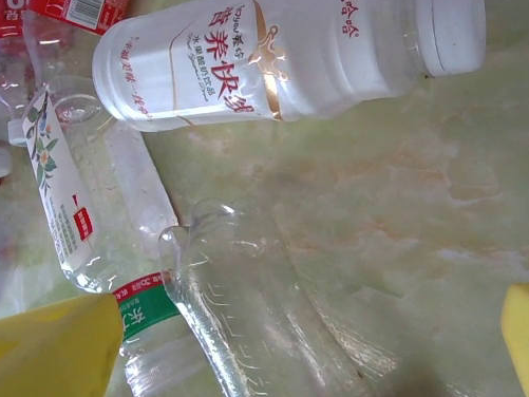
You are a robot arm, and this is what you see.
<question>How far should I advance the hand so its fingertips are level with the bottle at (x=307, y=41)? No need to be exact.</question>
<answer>Measured along the approach axis, the fingertips are short of the bottle at (x=307, y=41) by 9 centimetres.</answer>
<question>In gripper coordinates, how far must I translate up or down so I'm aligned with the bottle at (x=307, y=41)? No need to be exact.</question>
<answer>The TCP, moving up or down in the gripper's own frame to center on the bottle at (x=307, y=41), needs to go 4 centimetres up.</answer>
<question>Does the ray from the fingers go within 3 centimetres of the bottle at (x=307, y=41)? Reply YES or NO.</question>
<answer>NO.</answer>
